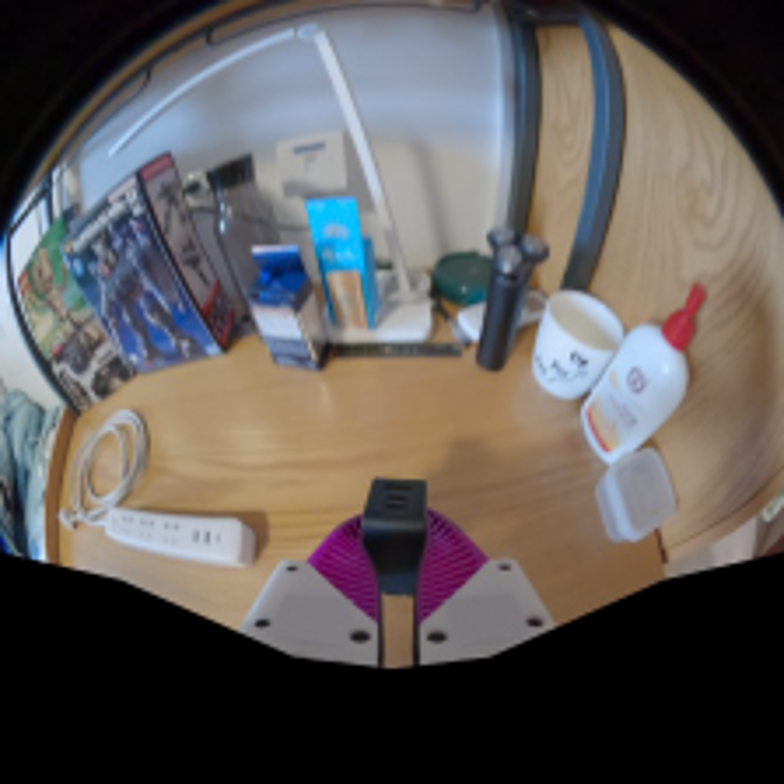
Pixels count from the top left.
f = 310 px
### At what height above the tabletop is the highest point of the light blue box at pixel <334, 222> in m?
0.181m

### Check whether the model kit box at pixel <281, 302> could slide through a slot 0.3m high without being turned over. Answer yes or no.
yes

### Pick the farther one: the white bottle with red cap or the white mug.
the white mug

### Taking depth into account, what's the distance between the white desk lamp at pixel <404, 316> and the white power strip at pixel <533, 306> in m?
0.188m

